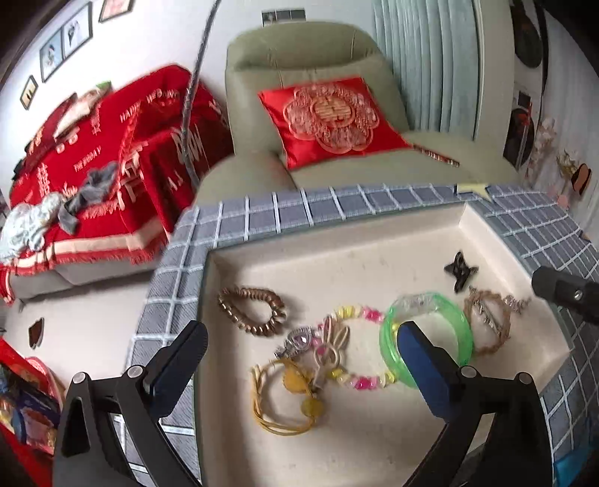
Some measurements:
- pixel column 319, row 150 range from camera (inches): 24.3
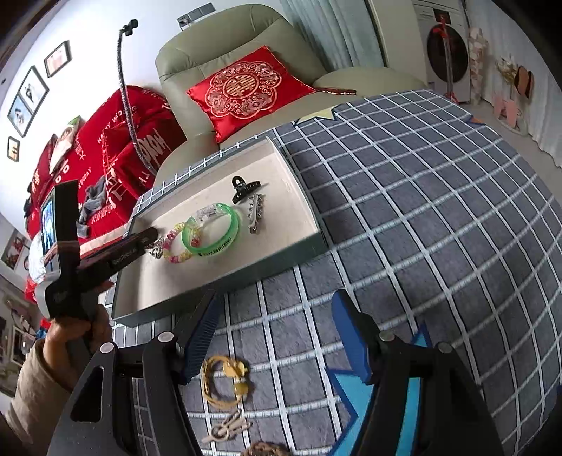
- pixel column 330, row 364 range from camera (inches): 5.7
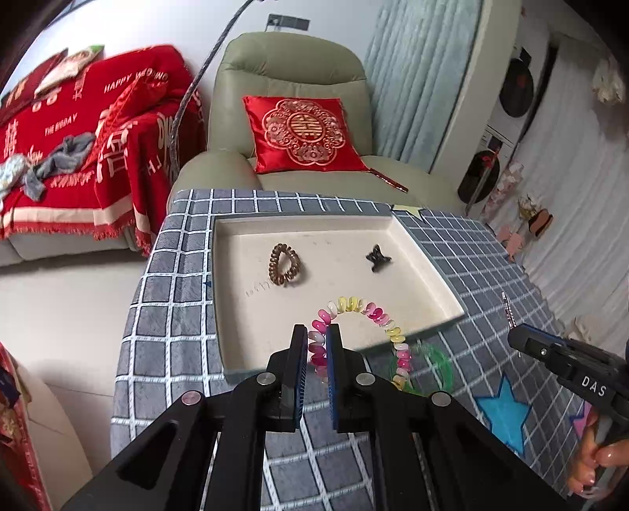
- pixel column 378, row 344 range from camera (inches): 8.2
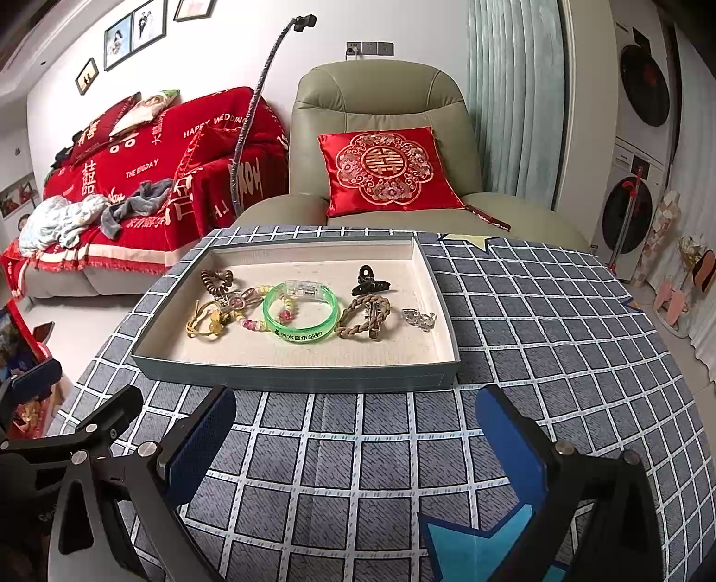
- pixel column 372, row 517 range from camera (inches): 5.4
